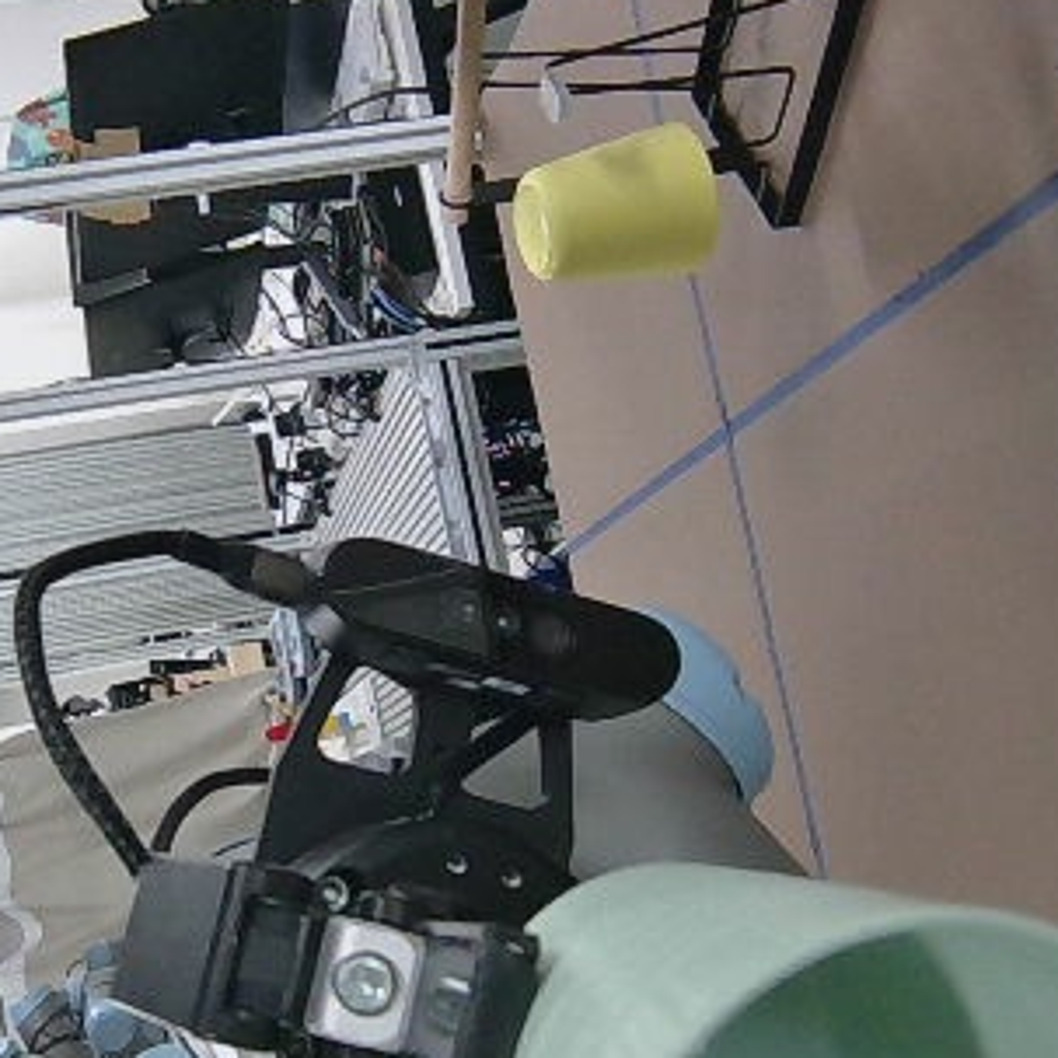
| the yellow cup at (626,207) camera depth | 798mm |
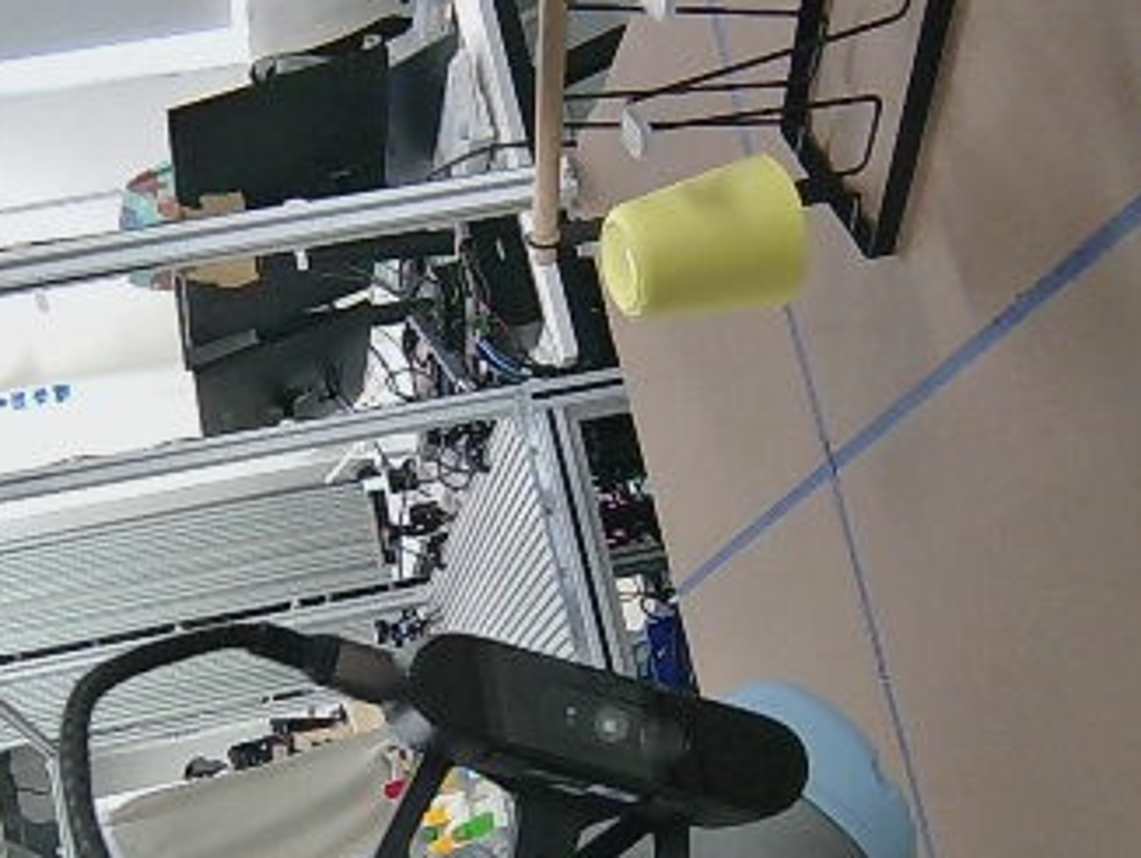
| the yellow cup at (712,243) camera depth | 789mm |
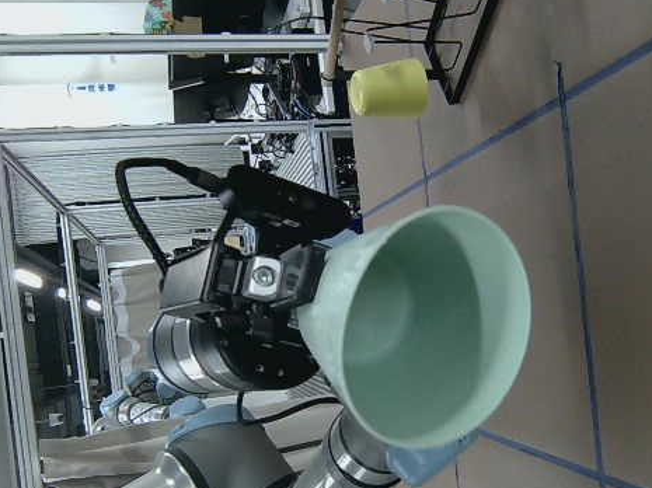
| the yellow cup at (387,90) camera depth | 819mm |
